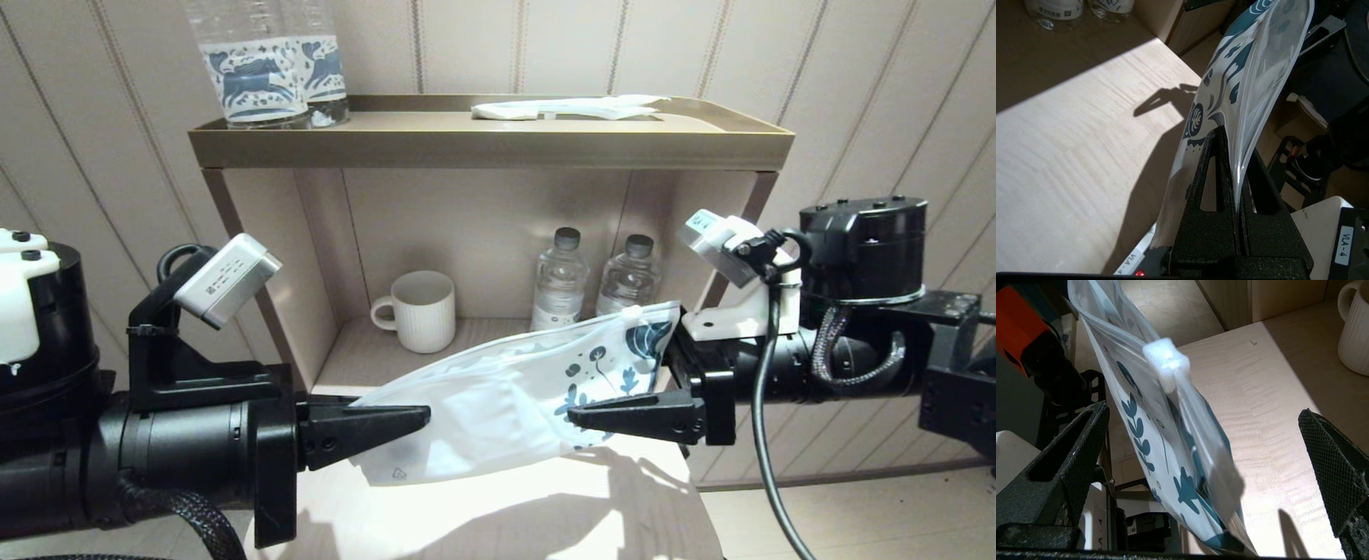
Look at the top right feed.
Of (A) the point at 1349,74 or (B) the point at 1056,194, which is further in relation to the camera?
(A) the point at 1349,74

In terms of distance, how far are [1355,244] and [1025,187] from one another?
12.45 inches

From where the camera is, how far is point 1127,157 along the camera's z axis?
0.32 m

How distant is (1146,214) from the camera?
300 millimetres

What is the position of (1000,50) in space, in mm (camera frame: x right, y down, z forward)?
(-219, -108, 327)

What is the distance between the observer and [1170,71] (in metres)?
0.43

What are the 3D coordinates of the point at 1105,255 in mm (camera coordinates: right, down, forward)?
(-78, 118, 264)

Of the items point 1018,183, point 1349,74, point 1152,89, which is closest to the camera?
point 1018,183

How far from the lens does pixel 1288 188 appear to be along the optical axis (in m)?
0.55

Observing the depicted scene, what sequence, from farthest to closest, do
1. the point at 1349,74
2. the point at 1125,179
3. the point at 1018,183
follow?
the point at 1349,74 → the point at 1125,179 → the point at 1018,183

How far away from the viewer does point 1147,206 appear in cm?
30.5

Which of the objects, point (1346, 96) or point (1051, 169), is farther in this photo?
point (1346, 96)

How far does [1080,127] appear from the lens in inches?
12.57

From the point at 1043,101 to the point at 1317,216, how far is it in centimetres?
34.5

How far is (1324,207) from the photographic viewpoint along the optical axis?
0.882 ft

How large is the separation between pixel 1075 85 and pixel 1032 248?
0.20 meters

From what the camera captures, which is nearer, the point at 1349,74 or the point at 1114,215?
the point at 1114,215

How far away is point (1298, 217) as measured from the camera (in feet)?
0.99

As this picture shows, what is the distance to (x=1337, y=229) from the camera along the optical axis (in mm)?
226

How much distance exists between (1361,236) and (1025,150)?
343mm

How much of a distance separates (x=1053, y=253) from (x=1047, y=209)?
0.04m

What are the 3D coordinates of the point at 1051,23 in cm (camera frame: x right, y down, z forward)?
(-17.6, -15.7, 36.0)

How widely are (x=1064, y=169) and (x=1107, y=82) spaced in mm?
140
